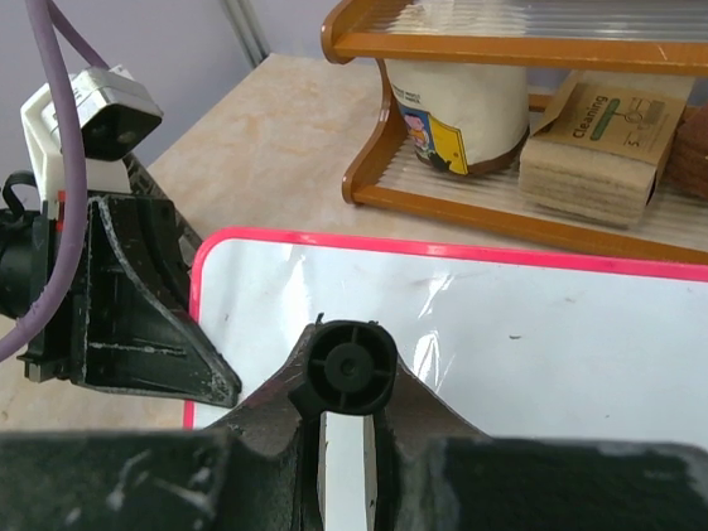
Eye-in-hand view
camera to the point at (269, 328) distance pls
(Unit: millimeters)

245 millimeters

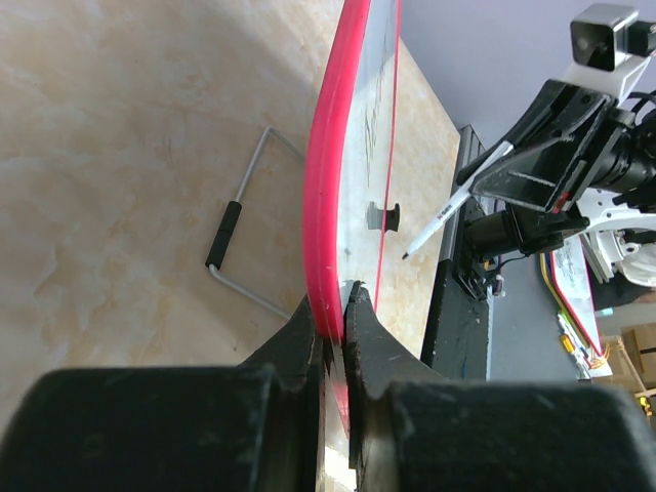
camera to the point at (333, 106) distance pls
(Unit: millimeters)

83 millimeters

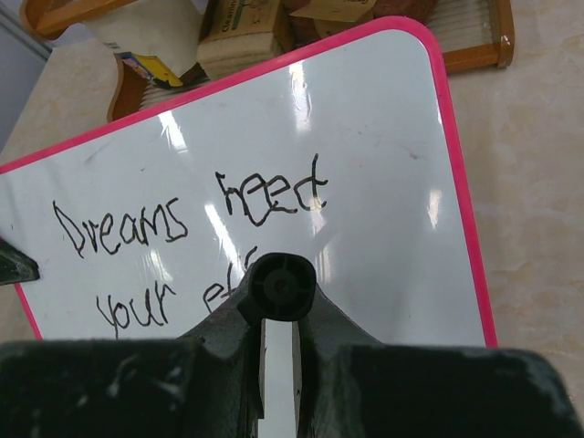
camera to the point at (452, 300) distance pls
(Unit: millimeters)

191 millimeters

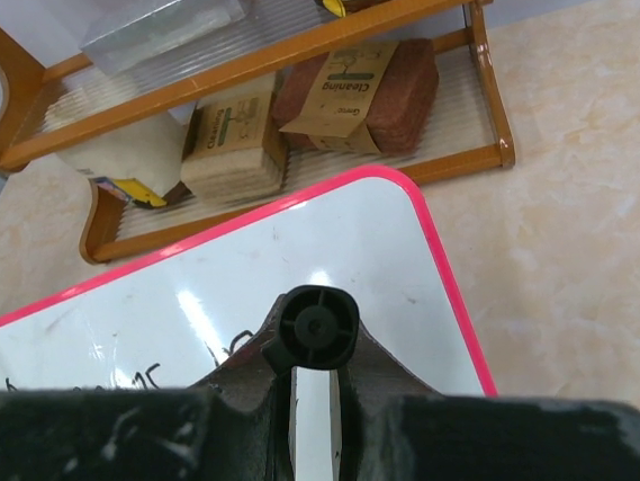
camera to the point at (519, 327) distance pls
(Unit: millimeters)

326 millimeters

